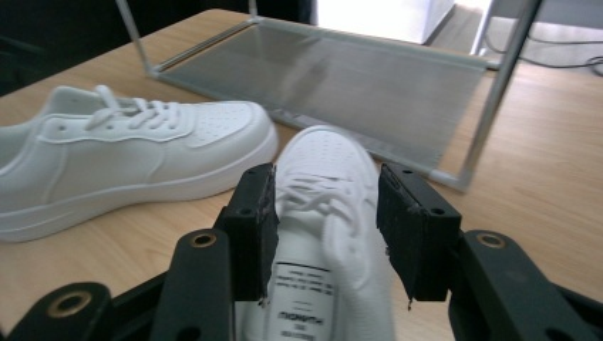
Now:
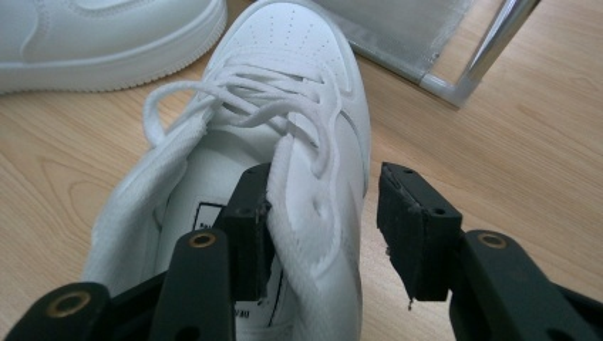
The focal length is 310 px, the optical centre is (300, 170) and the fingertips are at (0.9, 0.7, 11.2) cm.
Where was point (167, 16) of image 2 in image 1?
[240, 146]
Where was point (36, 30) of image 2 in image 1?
[160, 163]
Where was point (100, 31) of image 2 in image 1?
[197, 160]
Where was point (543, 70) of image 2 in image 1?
[531, 158]
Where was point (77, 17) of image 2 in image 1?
[185, 153]
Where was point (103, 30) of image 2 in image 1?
[199, 159]
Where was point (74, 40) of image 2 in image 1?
[181, 167]
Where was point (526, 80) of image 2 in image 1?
[519, 167]
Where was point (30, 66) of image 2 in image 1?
[149, 185]
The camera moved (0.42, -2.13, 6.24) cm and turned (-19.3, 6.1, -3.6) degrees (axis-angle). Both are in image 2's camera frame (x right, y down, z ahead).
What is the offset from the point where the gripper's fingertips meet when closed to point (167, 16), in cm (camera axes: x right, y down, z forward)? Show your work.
Same point in image 1: (240, 146)
Lens distortion: small
With the camera's turn undone = (240, 146) rotated by (19.3, -6.1, 3.6) degrees = (203, 26)
Shift in x = 203 - 167 = 36 px
Pixels from centre = 203 - 300 = -97 px
Depth = (focal length * move right - pixels from centre * move ahead) / shift = (310 * 0.42 - (-97) * 6.24) / 36 = (130.2 - (-605.28)) / 36 = 735.48 / 36 = 20.4 cm
Right of the camera ~ -8.9 cm
Down from the camera ~ -10.2 cm
Offset = (right, down, depth) - fingertips = (-8.9, -10.2, 20.4) - (0.9, 0.7, 11.2) = (-9.8, -10.9, 9.2) cm
Between the fingers? no
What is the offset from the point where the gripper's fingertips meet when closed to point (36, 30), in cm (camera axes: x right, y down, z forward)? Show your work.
Same point in image 1: (160, 163)
Lens distortion: small
With the camera's turn undone = (160, 163) rotated by (19.3, -6.1, 3.6) degrees = (110, 38)
Shift in x = 110 - 36 = 74 px
Pixels from centre = 110 - 300 = -190 px
Depth = (focal length * move right - pixels from centre * move ahead) / shift = (310 * 0.42 - (-190) * 6.24) / 74 = (130.2 - (-1185.6)) / 74 = 1315.8 / 74 = 17.8 cm
Right of the camera ~ -15.3 cm
Down from the camera ~ -8.1 cm
Offset = (right, down, depth) - fingertips = (-15.3, -8.1, 17.8) - (0.9, 0.7, 11.2) = (-16.2, -8.8, 6.6) cm
Between the fingers? no
